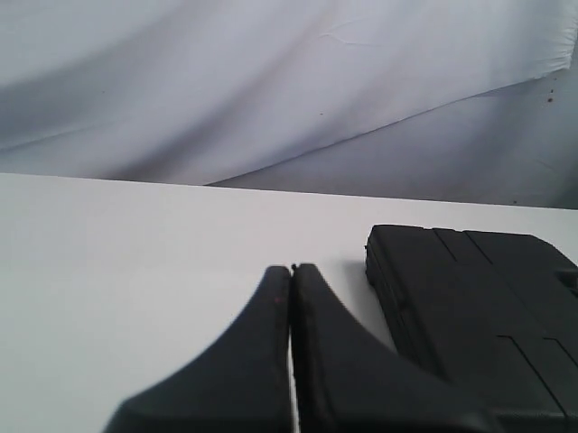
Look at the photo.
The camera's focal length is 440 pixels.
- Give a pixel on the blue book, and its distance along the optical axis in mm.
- There isn't a blue book in this view.
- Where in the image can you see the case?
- (478, 316)
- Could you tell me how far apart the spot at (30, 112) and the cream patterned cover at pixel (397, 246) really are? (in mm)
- I can't see the cream patterned cover here.
